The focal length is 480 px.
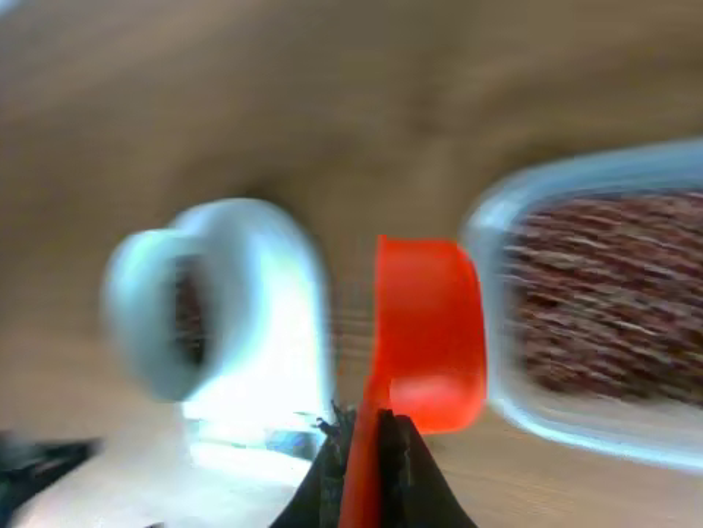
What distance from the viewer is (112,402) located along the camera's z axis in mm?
533

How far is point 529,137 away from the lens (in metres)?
0.26

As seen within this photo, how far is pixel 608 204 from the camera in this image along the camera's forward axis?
0.659ft

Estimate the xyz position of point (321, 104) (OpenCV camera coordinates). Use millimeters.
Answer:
(-21, -115, 346)

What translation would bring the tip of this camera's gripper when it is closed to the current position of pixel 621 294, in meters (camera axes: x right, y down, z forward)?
(0.112, -0.022, 0.105)

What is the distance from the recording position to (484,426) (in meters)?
0.29

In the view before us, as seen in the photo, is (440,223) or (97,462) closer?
(440,223)

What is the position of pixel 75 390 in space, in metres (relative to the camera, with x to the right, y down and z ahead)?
(-0.323, 0.149, 0.577)

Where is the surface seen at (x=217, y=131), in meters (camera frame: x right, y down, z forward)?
(-0.113, -0.112, 0.409)

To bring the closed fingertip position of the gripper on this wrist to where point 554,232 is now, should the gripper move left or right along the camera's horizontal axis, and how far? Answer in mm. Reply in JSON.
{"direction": "right", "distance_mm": 87}

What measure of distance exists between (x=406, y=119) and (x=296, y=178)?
99mm

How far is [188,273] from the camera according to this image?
1.196ft

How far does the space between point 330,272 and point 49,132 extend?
17.07 inches

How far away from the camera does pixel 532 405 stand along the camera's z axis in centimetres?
21.0

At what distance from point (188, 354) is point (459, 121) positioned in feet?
0.86

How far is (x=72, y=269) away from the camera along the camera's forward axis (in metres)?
0.56

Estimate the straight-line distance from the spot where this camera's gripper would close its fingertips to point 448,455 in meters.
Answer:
0.23

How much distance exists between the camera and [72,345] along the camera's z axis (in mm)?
572

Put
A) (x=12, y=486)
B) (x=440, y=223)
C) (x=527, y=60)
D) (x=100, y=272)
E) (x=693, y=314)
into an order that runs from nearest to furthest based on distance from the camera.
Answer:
(x=693, y=314) → (x=527, y=60) → (x=440, y=223) → (x=12, y=486) → (x=100, y=272)

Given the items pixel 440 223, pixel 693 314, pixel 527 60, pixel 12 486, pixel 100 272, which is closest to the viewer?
pixel 693 314

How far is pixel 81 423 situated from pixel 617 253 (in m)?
0.60

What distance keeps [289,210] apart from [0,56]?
0.53 metres

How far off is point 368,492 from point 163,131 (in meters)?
0.45

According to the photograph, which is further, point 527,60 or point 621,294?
point 527,60

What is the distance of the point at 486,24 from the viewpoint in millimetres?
274

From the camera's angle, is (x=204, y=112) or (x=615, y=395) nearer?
(x=615, y=395)

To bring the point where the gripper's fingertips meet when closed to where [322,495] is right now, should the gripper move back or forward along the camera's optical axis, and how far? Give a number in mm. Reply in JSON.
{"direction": "back", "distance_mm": 32}
